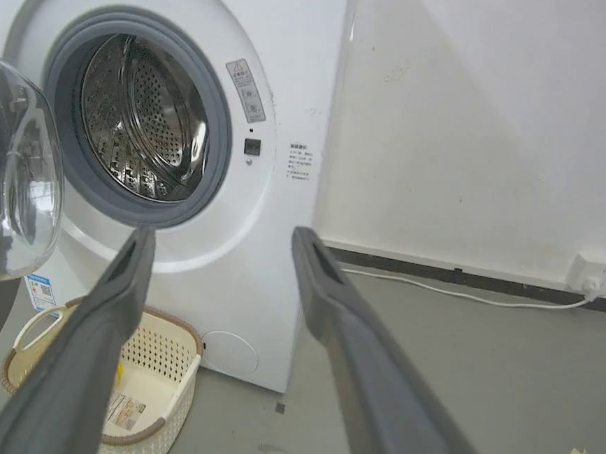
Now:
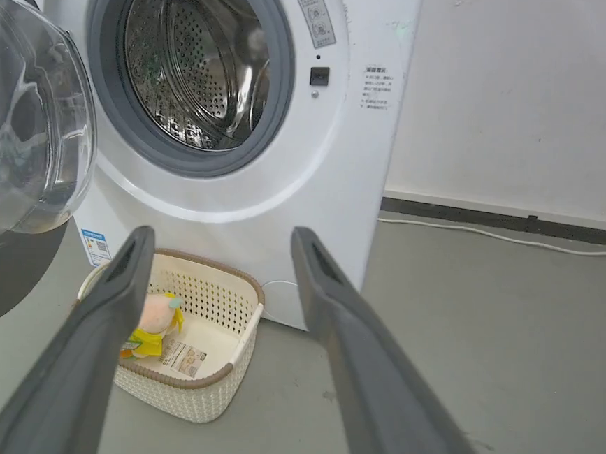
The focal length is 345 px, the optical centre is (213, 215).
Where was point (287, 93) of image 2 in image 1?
[225, 159]
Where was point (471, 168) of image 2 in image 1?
[403, 224]
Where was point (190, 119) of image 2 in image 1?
[146, 165]
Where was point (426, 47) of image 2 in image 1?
[361, 115]
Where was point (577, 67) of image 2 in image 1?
[490, 140]
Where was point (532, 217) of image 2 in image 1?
[458, 270]
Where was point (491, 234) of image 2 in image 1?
[423, 284]
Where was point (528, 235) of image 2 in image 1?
[455, 286]
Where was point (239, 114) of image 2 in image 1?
[194, 162]
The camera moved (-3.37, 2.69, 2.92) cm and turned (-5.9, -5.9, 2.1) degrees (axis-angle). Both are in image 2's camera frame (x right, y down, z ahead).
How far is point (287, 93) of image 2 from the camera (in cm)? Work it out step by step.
In image 1: (225, 159)
Lens distortion: small
With the camera's turn undone = (225, 159) rotated by (5.9, 5.9, -2.1) degrees = (259, 120)
Disparity in x = 259 − 287 = -28 px
Pixels from centre = 259 − 213 = 46 px
Depth = (focal length × move right − pixels from centre × move ahead) / disparity = (345 × (-3.37) − 46 × 2.92) / (-28) = (-1162.65 − 134.32) / (-28) = -1296.97 / (-28) = 46.3 cm
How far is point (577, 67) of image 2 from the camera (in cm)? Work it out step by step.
In image 1: (490, 140)
Lens distortion: too large to triangulate
Depth by eye ≈ 68.0 cm
